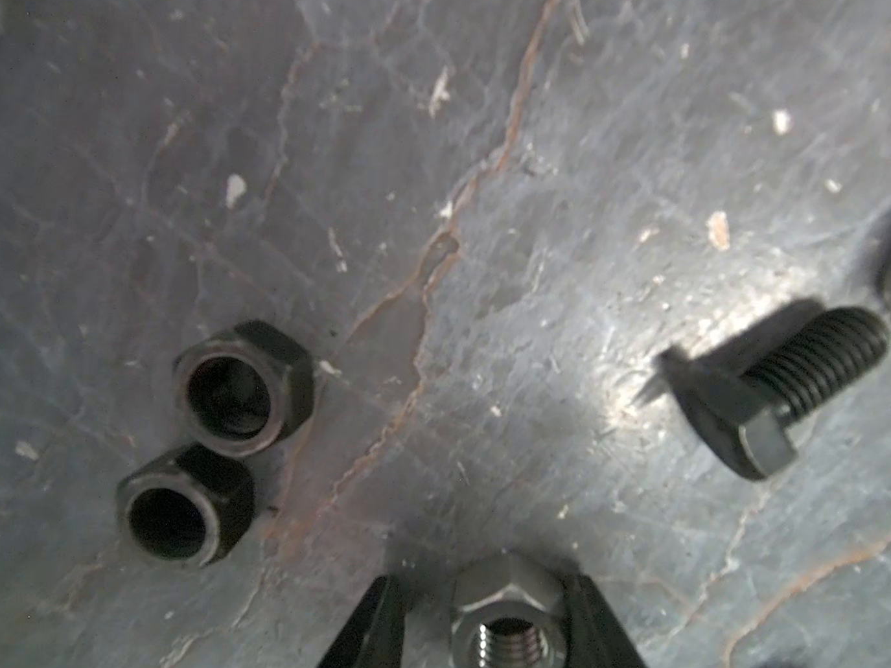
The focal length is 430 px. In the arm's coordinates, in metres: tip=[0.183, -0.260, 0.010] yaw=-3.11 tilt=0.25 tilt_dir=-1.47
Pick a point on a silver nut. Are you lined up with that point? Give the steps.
Silver nut: at (505, 643)
Spot straight below the gripper: (475, 607)
Error right in the image ≈ 0.007 m
Error up in the image ≈ -0.004 m
Image right, in the arm's axes = (cos(yaw), sin(yaw)) = (cos(-3.11), sin(-3.11)) = (-1.000, -0.032)
Image up, in the arm's axes = (-sin(yaw), cos(yaw)) = (0.032, -1.000)
Move = error right * image right + error up * image up = 0.007 * (-1.000, -0.032) + (-0.004) * (0.032, -1.000) = (-0.007, 0.004) m
New position = tip + move = (0.183, -0.260) + (-0.007, 0.004) = (0.176, -0.256) m
Distance to move = sqrt((-0.007)^2 + 0.004^2) = 0.008 m
Lined up (within 0.02 m)? 0.008 < 0.02, so yes
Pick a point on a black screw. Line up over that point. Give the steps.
Black screw: at (771, 391)
Spot straight below the gripper: (475, 607)
Error right in the image ≈ 0.051 m
Error up in the image ≈ 0.048 m
Image right, in the arm's axes = (cos(yaw), sin(yaw)) = (cos(-3.11), sin(-3.11)) = (-1.000, -0.032)
Image up, in the arm's axes = (-sin(yaw), cos(yaw)) = (0.032, -1.000)
Move = error right * image right + error up * image up = 0.051 * (-1.000, -0.032) + 0.048 * (0.032, -1.000) = (-0.049, -0.050) m
New position = tip + move = (0.183, -0.260) + (-0.049, -0.050) = (0.134, -0.310) m
Distance to move = sqrt((-0.049)^2 + (-0.050)^2) = 0.070 m
Lined up before moving (within 0.02 m)? 0.070 >= 0.02, so no
